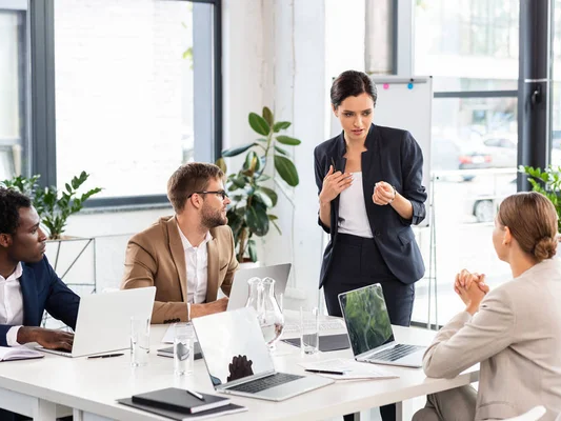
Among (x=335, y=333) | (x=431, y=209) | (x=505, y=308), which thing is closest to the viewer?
(x=505, y=308)

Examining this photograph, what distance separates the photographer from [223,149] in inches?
266

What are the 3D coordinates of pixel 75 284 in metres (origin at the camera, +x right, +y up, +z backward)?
(-1.27, -0.46, -5.74)

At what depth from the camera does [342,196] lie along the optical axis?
3.74 meters

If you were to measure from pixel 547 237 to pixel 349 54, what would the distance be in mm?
3842

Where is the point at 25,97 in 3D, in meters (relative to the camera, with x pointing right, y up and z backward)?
(-1.62, 0.72, -5.88)

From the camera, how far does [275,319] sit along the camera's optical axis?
2.90m

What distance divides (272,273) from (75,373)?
90cm

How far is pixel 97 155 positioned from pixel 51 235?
943mm

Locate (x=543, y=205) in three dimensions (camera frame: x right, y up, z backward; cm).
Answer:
(73, 1, -260)

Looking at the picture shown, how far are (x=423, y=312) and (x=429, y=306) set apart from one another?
324mm

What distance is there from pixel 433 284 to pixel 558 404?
3883mm

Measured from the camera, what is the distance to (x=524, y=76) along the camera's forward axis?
592 cm

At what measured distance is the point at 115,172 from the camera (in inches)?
250

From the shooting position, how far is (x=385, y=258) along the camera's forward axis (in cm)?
360

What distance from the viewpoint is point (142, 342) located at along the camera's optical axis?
273 cm

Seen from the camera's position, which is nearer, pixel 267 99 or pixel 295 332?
pixel 295 332

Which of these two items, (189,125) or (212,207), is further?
(189,125)

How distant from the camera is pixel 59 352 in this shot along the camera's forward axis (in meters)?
2.91

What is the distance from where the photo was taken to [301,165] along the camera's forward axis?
6.46 metres

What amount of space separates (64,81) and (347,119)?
2909 mm

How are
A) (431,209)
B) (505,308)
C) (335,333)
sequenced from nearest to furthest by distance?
(505,308), (335,333), (431,209)
